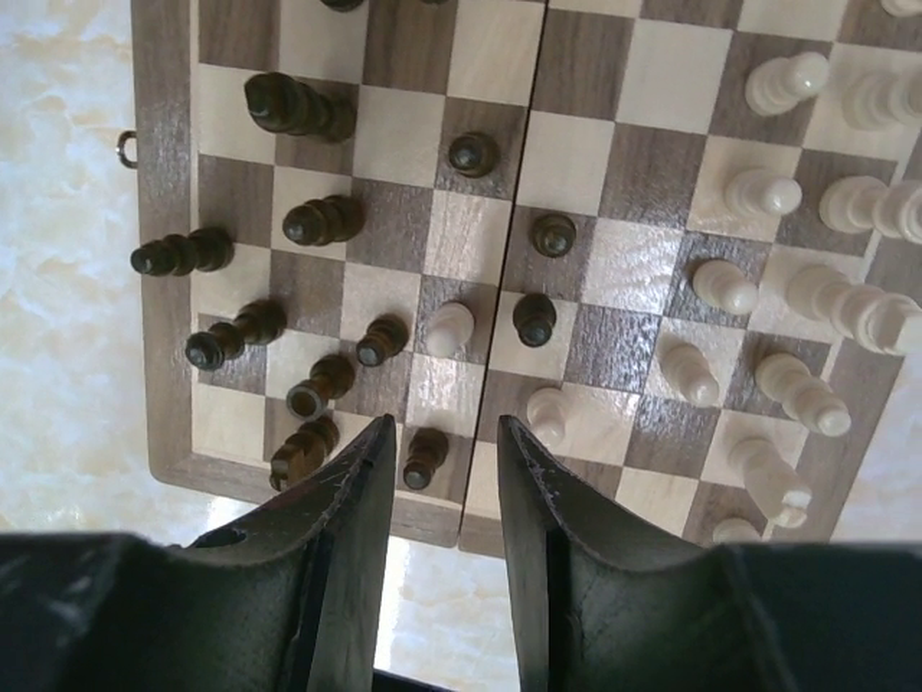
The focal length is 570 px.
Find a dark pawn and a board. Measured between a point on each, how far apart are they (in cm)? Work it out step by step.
Dark pawn: at (421, 456), depth ≈ 21.1 cm
Board: at (401, 137), depth ≈ 19.5 cm
Difference in the image plane ≈ 11.3 cm
Depth difference = 21.1 - 19.5 = 1.6 cm
Straight-line distance = √(difference in the image plane² + depth difference²) = √(11.3² + 1.6²) = 11.4 cm
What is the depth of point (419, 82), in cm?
18.9
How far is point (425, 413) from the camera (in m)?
0.225
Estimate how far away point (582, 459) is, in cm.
22.2
